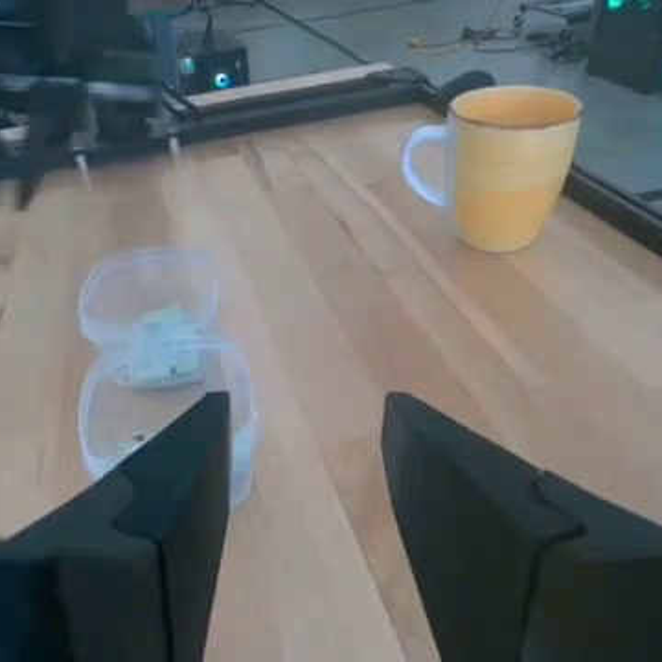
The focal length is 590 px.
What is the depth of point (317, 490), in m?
0.305
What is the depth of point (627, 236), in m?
0.464
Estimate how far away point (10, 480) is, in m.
0.330
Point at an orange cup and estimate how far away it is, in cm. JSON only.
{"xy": [512, 166], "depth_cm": 40.8}
